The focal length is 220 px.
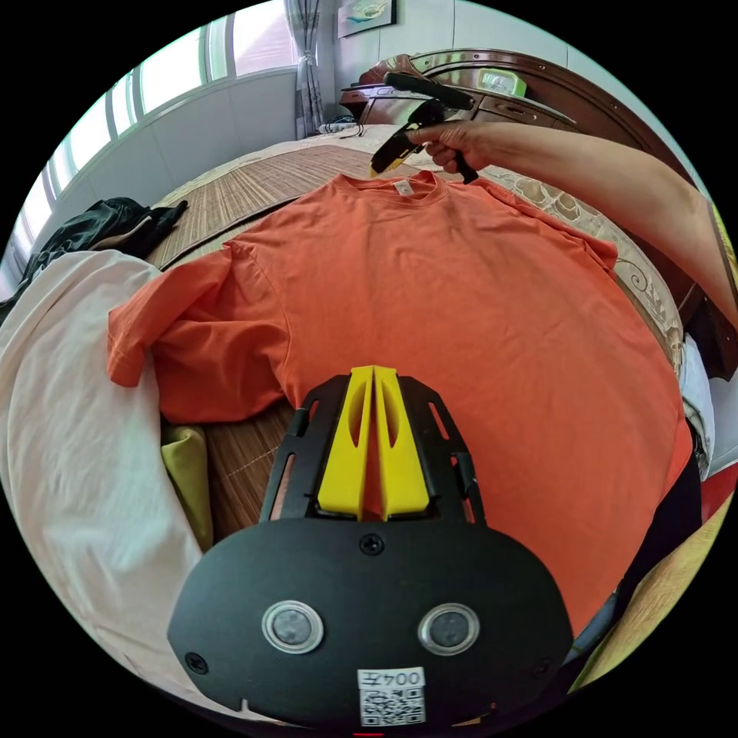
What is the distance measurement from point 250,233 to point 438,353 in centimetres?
30.9

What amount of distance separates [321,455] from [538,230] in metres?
0.543

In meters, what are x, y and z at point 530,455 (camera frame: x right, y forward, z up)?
(0.134, 0.147, -0.067)

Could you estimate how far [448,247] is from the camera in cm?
24.8

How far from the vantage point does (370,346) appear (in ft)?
0.609

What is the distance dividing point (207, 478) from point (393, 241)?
31.8 centimetres

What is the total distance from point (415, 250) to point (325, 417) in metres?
0.242

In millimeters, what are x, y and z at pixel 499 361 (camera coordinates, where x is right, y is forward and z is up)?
(119, 183, 14)

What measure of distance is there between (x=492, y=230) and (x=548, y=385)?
274 millimetres

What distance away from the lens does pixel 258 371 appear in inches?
6.16

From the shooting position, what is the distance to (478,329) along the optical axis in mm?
196

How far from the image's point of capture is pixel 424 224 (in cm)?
26.9

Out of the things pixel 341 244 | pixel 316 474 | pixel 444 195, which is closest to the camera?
pixel 316 474

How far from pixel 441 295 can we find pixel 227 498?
275mm

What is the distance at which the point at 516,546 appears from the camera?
0.042 m

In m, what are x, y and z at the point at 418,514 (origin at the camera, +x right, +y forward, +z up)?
(0.015, 0.060, -0.044)

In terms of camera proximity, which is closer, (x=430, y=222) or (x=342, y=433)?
(x=342, y=433)

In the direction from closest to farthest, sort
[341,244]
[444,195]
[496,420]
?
[496,420] < [341,244] < [444,195]

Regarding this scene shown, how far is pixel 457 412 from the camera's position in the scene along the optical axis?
16.4 centimetres

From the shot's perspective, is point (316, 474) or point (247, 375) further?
point (247, 375)

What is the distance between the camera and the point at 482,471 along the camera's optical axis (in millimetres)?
145

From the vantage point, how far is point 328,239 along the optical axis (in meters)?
0.244

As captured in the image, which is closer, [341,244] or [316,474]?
[316,474]
